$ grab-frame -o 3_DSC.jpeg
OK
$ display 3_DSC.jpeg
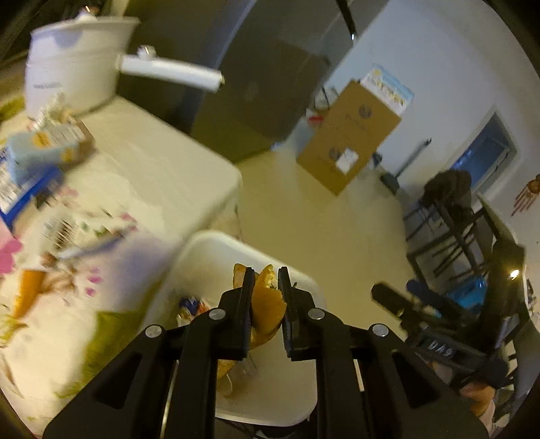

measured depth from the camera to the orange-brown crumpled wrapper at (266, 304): 87 millimeters.
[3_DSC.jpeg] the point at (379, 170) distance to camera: 2185 millimeters.
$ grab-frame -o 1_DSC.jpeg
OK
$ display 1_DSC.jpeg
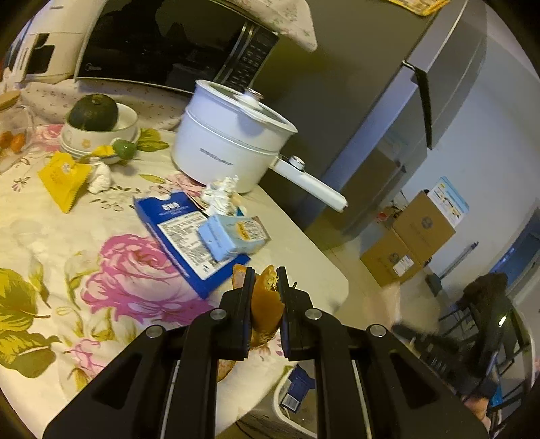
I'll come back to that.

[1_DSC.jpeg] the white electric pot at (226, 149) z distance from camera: 342 millimeters.
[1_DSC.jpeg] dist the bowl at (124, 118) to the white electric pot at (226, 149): 222 millimeters.
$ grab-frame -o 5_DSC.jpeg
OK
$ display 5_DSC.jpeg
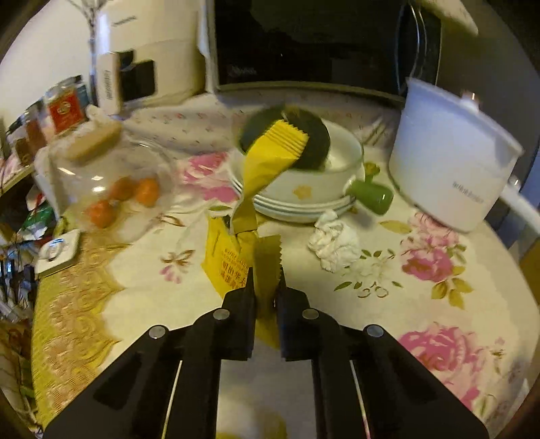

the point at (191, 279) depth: 189 millimeters.
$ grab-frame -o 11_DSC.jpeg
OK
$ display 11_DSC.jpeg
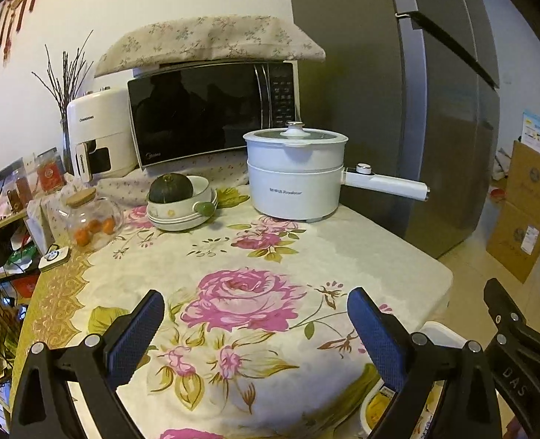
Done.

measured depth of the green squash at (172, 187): 457 millimeters.
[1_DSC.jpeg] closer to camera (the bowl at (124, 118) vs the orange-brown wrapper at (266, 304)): The orange-brown wrapper.
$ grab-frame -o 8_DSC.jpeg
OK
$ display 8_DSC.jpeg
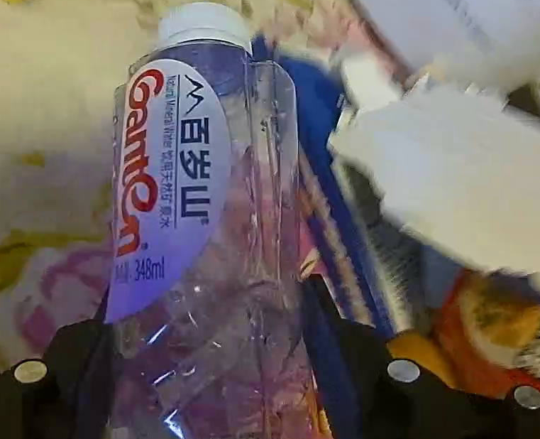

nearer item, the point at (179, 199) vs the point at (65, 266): The point at (179, 199).
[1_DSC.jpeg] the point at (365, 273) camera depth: 1159 millimeters.
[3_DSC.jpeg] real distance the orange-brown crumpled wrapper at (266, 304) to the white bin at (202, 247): 203 millimeters.
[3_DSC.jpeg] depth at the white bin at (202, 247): 271 millimeters.
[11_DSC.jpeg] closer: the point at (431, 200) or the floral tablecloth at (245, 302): The floral tablecloth at (245, 302).
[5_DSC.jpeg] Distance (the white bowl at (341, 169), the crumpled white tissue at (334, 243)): 71 millimeters.
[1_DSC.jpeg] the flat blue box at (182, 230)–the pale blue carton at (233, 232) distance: 71 millimeters.
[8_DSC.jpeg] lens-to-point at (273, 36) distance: 237 millimeters.
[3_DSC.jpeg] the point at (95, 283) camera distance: 124 millimeters.
